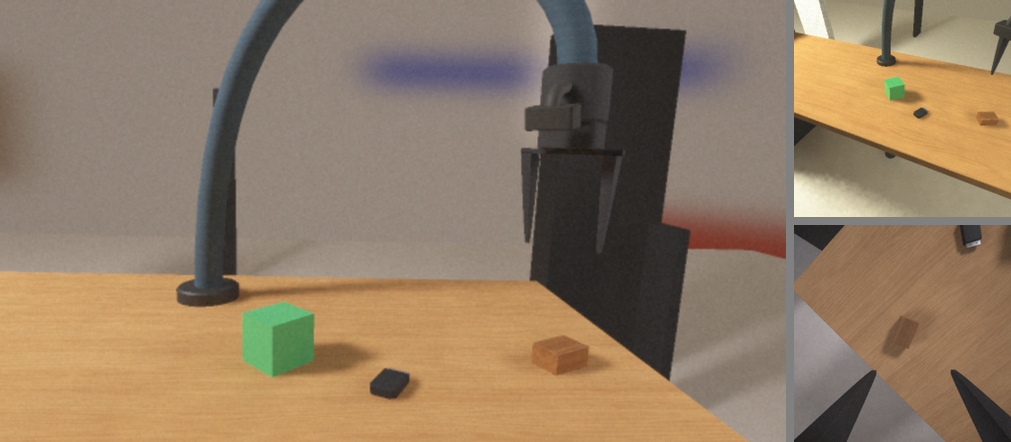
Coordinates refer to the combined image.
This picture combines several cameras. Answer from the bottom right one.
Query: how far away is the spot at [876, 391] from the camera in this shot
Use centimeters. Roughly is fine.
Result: Approximately 115 centimeters
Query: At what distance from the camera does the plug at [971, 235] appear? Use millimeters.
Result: Approximately 212 millimeters
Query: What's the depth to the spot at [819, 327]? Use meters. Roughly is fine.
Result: Approximately 1.09 meters
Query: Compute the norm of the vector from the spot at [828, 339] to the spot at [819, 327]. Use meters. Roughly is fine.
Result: Approximately 0.11 meters
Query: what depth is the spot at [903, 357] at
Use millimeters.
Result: Approximately 272 millimeters
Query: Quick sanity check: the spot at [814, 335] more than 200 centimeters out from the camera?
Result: No
